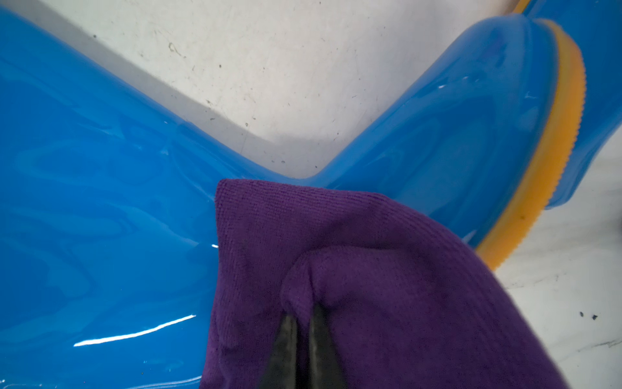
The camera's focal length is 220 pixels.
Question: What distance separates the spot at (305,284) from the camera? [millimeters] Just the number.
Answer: 85

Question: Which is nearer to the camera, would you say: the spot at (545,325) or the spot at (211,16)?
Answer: spot at (211,16)

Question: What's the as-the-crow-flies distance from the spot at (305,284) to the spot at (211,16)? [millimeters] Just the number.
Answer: 142

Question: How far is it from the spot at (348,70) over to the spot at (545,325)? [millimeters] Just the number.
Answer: 296

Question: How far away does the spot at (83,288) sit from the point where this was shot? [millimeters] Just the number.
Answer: 108

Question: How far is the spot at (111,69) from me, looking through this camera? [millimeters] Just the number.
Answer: 113

